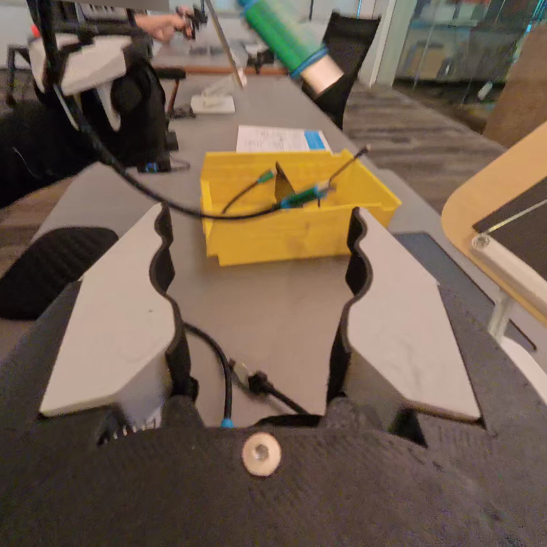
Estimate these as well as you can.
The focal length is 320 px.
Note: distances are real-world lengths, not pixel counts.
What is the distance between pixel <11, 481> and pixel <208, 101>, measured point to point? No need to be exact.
133 centimeters

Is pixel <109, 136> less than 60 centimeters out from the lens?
Yes

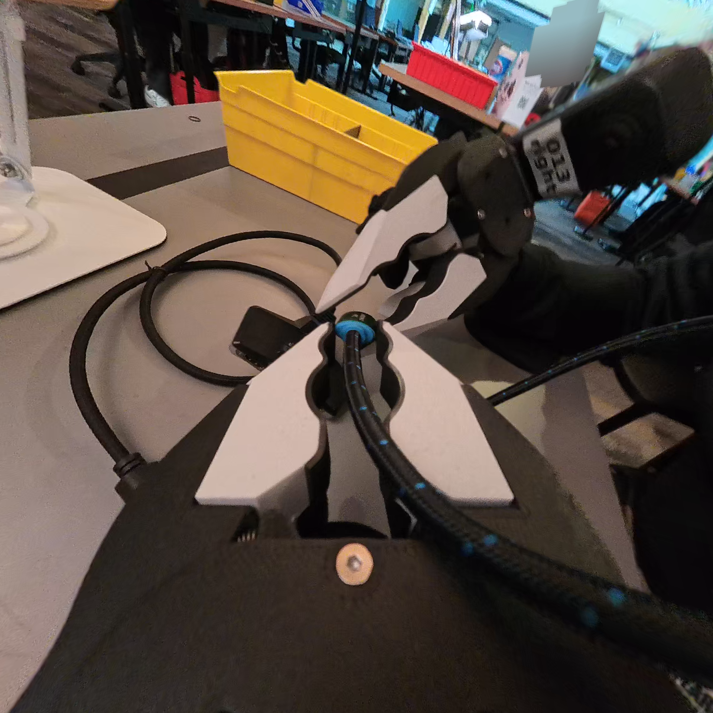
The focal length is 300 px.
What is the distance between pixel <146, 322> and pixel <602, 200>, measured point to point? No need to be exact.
539 centimeters

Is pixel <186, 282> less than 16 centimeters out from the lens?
No

